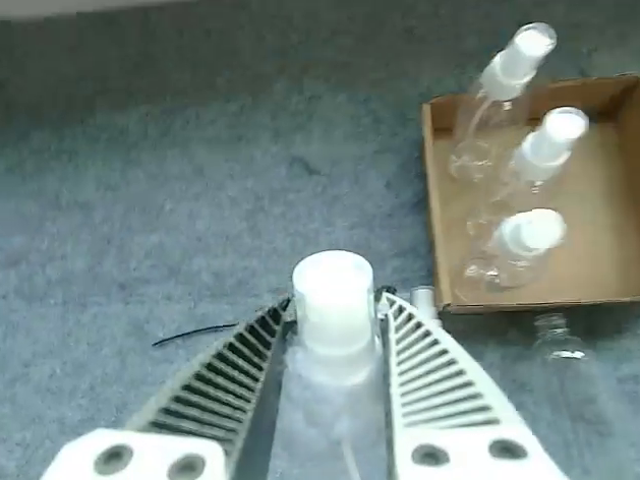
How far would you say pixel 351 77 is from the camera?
40.2 centimetres

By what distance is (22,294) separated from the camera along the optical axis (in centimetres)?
39.6

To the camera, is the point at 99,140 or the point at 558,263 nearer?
the point at 558,263

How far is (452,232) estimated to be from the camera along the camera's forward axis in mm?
348

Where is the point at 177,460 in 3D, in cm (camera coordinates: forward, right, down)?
(7.5, -2.3, 3.6)

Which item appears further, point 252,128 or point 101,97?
point 101,97

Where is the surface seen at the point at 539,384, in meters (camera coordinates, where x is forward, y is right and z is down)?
(0.311, 0.148, 0.098)

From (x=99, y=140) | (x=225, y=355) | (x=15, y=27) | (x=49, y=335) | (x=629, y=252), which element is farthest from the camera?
(x=15, y=27)

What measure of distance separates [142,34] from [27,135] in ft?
0.486

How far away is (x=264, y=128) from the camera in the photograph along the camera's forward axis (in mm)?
402

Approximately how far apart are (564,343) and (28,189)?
0.464 meters

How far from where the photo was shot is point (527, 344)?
0.320 metres

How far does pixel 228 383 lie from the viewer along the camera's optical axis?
0.099m

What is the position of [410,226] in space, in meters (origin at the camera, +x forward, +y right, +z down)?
(0.357, 0.070, -0.011)

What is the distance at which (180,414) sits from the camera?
0.091 m

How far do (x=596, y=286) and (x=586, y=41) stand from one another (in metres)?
0.203

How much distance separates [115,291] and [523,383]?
32.0 cm

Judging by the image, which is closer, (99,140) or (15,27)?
(99,140)

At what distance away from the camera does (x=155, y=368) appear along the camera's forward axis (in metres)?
0.359

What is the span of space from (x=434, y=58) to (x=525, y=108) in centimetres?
9.3

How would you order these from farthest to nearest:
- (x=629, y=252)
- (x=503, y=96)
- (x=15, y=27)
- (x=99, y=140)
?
(x=15, y=27)
(x=99, y=140)
(x=629, y=252)
(x=503, y=96)

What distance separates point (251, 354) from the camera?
11.0cm

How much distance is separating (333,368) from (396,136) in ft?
0.946
